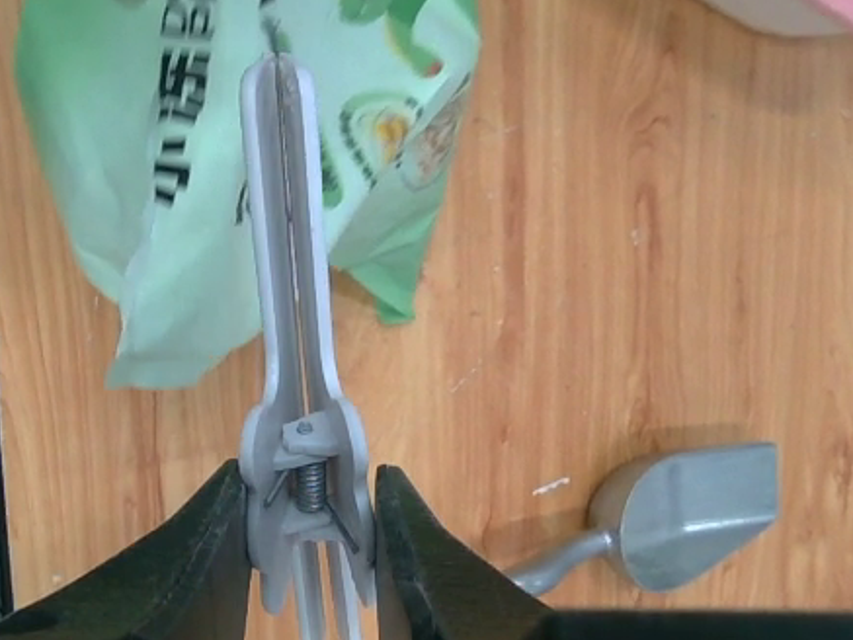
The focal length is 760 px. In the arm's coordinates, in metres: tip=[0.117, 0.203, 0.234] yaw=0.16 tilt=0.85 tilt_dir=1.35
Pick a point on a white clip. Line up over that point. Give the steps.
White clip: at (303, 440)
Where the gripper would land: (314, 484)
Gap right in the image ≈ -0.004 m
Gap up in the image ≈ 0.011 m
Image right, in the arm's axes = (cos(yaw), sin(yaw)) = (cos(0.16), sin(0.16)) = (0.987, 0.159)
Image up, in the arm's axes = (-sin(yaw), cos(yaw)) = (-0.159, 0.987)
Move = gap right * image right + gap up * image up = -0.004 * (0.987, 0.159) + 0.011 * (-0.159, 0.987) = (-0.006, 0.010) m
Goal = tip + move = (0.117, 0.203) + (-0.006, 0.010) = (0.111, 0.213) m
Distance to move = sqrt((-0.006)^2 + 0.010^2) = 0.012 m
Lined up to begin with (within 0.02 m)? 0.012 < 0.02, so yes
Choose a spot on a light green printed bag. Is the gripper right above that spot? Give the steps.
Light green printed bag: at (164, 164)
Where the gripper would land: (314, 484)
Gap right in the image ≈ -0.022 m
Gap up in the image ≈ 0.065 m
Image right, in the arm's axes = (cos(yaw), sin(yaw)) = (cos(0.16), sin(0.16)) = (0.987, 0.159)
Image up, in the arm's axes = (-sin(yaw), cos(yaw)) = (-0.159, 0.987)
Move = gap right * image right + gap up * image up = -0.022 * (0.987, 0.159) + 0.065 * (-0.159, 0.987) = (-0.032, 0.061) m
Goal = tip + move = (0.117, 0.203) + (-0.032, 0.061) = (0.085, 0.264) m
Distance to move = sqrt((-0.032)^2 + 0.061^2) = 0.069 m
Lined up (within 0.02 m)? 0.069 >= 0.02, so no
